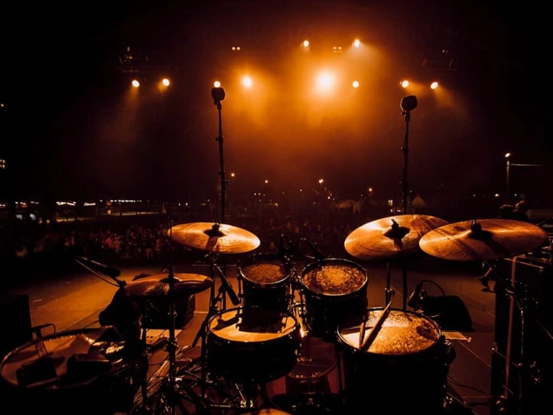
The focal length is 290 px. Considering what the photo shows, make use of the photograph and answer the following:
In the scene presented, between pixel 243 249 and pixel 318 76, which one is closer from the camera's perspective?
pixel 243 249

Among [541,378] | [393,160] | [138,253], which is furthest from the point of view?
[393,160]

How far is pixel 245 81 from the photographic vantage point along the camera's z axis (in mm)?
9722

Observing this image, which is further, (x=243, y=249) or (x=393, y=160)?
(x=393, y=160)

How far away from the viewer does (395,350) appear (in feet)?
6.29

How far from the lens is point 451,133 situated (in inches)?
491

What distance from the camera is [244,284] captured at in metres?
3.03

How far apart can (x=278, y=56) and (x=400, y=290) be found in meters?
7.53

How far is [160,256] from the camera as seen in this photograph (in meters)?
11.7

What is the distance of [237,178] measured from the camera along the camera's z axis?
83.0 feet

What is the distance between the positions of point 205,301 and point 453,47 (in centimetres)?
929

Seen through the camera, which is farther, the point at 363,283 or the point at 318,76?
the point at 318,76

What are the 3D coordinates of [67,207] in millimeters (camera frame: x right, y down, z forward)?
(-27156, -51, 38559)

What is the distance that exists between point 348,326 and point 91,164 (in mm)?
18520

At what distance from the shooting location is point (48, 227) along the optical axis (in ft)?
58.7

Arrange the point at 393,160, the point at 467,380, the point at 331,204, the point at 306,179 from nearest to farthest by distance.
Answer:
the point at 467,380, the point at 393,160, the point at 306,179, the point at 331,204

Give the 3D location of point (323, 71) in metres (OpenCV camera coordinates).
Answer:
(1.54, -4.46, 9.27)

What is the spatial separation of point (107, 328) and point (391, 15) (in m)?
8.78

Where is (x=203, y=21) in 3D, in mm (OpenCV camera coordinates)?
(-1932, -4924, 7664)

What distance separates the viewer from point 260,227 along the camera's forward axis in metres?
15.1

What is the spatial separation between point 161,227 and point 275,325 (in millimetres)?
12121

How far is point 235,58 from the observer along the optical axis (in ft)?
29.0

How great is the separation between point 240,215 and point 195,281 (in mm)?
32181
